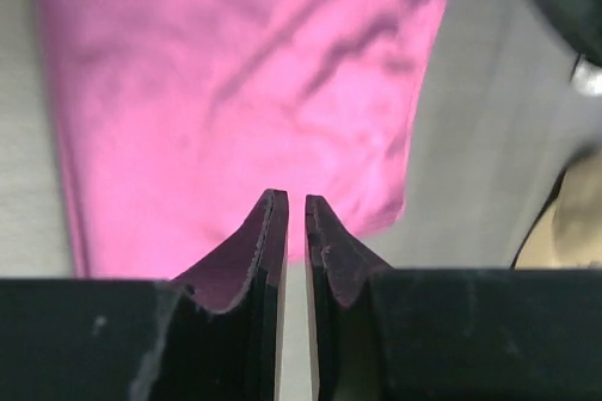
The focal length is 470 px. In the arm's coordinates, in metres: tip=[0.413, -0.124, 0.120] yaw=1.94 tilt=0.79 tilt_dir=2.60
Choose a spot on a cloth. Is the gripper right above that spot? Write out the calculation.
Cloth: at (240, 7)
Spot straight below the gripper: (157, 108)
Gap right in the picture ~ 0.049 m
Gap up in the picture ~ 0.042 m
Picture right, in the arm's axes = (cos(yaw), sin(yaw)) = (cos(1.94), sin(1.94)) = (-0.361, 0.933)
Picture up, in the arm's axes = (-sin(yaw), cos(yaw)) = (-0.933, -0.361)
Move = gap right * picture right + gap up * picture up = 0.049 * (-0.361, 0.933) + 0.042 * (-0.933, -0.361) = (-0.057, 0.031) m
Target = tip + move = (0.413, -0.124) + (-0.057, 0.031) = (0.356, -0.093) m
Length of the move = sqrt((-0.057)**2 + 0.031**2) = 0.065 m
Lined up (within 0.02 m)? 0.065 >= 0.02, so no
